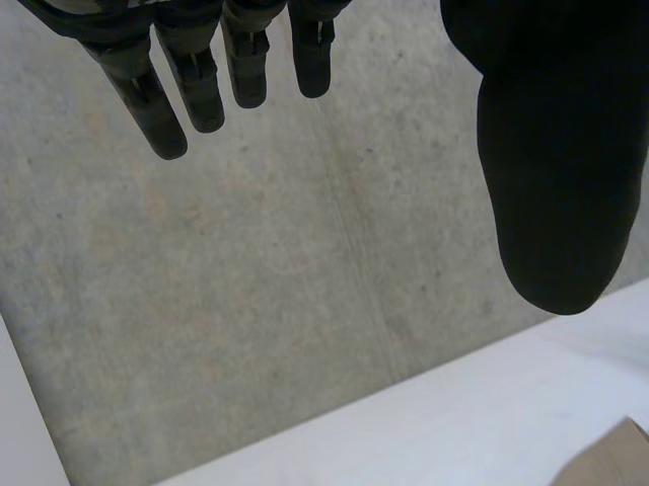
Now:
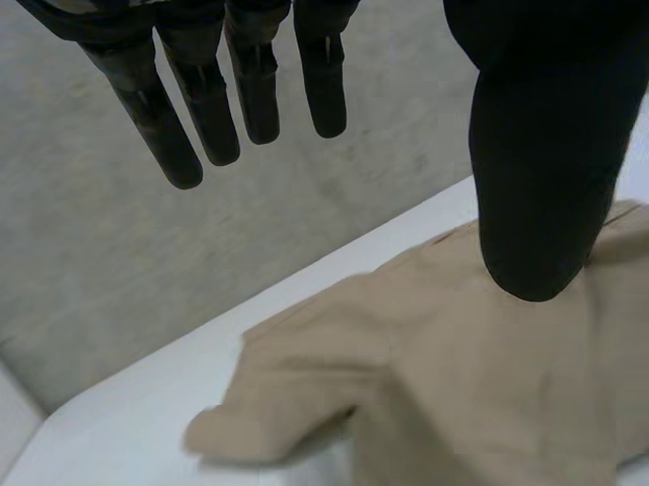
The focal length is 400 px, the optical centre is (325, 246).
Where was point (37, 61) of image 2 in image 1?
[162, 184]
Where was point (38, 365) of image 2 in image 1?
[92, 460]
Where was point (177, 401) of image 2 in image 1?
out of view
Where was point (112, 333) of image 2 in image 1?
[167, 438]
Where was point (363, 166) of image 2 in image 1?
[433, 305]
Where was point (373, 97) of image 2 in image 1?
[450, 243]
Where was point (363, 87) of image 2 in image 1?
[442, 233]
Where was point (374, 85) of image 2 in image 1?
[453, 232]
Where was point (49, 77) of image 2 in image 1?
[168, 198]
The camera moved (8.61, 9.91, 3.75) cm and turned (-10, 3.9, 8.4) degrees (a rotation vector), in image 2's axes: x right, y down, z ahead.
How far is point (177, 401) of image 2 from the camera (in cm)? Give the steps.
Same point in image 1: out of view, so can't triangulate
Depth ≈ 48.5 cm
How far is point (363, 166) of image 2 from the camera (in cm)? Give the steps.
Same point in image 1: (433, 305)
Lens distortion: small
Without the rotation = (433, 305) rotated by (10, -3.9, -8.4) degrees = (406, 221)
Shift in y = 221 − 166 = 55 px
Pixels from centre = 221 − 246 = -25 px
Depth = (focal length × move down − pixels from centre × move ahead) ÷ shift = (400 × 9.91 − (-25) × 3.75) ÷ 55 = (3964 − (-93.75)) ÷ 55 = 4057.75 ÷ 55 = 73.8 cm
